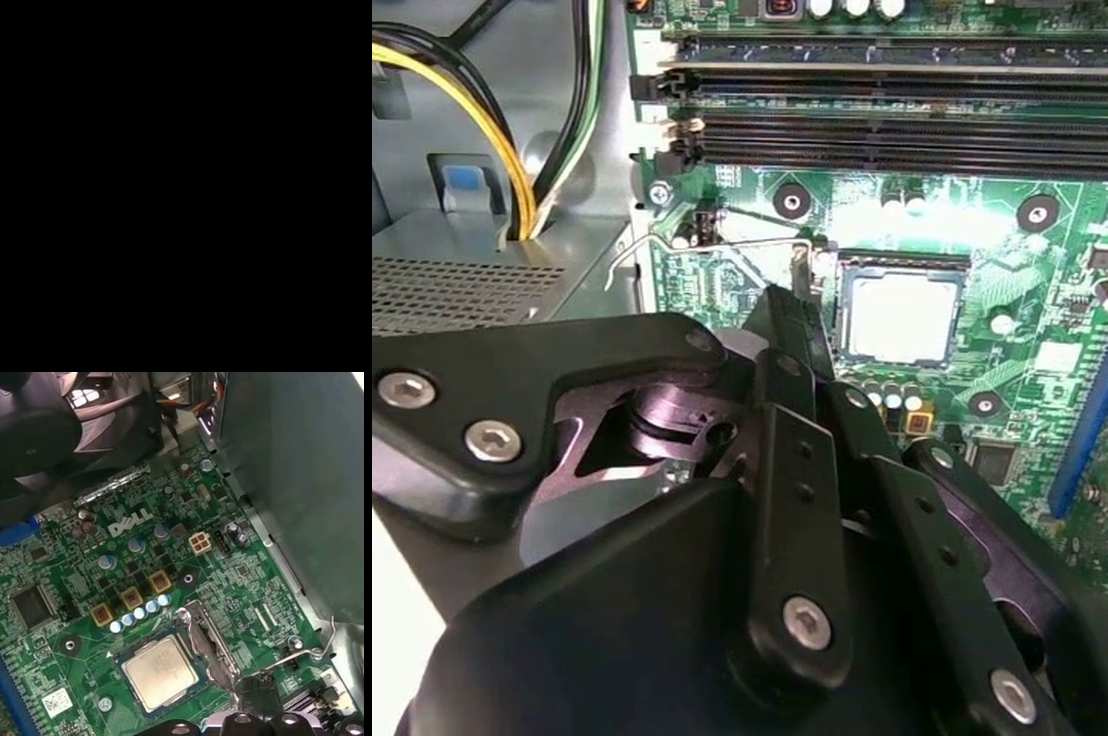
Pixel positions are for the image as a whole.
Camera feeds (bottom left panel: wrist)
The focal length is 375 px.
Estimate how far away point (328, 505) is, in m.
0.144
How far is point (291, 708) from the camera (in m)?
0.212
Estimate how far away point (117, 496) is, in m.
0.225
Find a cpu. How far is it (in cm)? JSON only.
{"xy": [160, 673], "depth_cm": 20.5}
